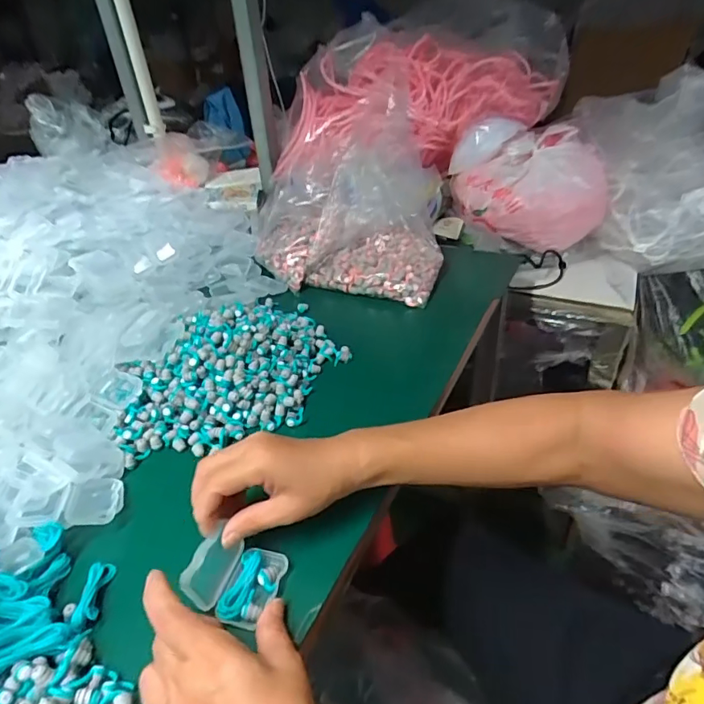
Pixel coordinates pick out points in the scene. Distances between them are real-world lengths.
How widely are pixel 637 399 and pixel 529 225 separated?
0.546 m

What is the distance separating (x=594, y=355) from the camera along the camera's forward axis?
848mm

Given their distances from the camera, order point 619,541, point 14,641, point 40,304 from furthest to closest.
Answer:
point 619,541 > point 40,304 > point 14,641

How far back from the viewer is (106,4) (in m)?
0.837

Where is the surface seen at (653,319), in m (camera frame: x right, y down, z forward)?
(0.538, -0.057, 0.877)

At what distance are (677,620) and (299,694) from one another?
27.69 inches

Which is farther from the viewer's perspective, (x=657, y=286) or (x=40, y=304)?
(x=657, y=286)

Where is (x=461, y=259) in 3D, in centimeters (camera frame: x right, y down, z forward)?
(18.1, -15.3, 81.5)

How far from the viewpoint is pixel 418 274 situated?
687mm

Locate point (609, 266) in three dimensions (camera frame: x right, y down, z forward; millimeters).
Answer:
(467, -154, 892)

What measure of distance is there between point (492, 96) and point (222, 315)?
679 mm

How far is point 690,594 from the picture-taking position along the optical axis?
72.4 centimetres

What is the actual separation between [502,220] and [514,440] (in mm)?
555

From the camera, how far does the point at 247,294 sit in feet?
2.261

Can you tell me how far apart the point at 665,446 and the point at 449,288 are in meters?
0.532

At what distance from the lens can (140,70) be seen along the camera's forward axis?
0.906 meters

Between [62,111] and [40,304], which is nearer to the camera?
[40,304]

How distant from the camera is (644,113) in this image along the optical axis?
825 mm

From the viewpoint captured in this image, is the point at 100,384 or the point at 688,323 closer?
the point at 100,384

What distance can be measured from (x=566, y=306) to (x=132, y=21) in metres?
0.903

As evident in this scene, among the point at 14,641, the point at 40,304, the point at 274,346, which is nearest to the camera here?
the point at 14,641

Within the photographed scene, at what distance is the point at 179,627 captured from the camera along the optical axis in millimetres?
281

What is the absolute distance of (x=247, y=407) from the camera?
1.645ft
